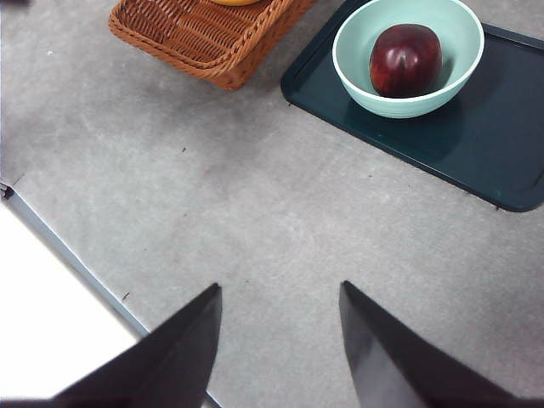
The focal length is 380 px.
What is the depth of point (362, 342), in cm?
9.6
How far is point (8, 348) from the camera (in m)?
0.363
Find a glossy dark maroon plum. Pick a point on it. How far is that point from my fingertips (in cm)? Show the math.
Where the fingertips would meet: pixel (281, 294), depth ~ 12.3 cm
Glossy dark maroon plum: pixel (405, 60), depth ~ 31.9 cm
Ahead = object depth - fingertip depth = 31.9 - 12.3 = 19.6 cm
Right of the fingertips ~ 10.4 cm
Down from the fingertips ~ -14.8 cm
Total distance = sqrt(ahead**2 + right**2 + down**2) = sqrt(19.6**2 + 10.4**2 + (-14.8)**2) = 26.7 cm
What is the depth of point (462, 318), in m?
0.281
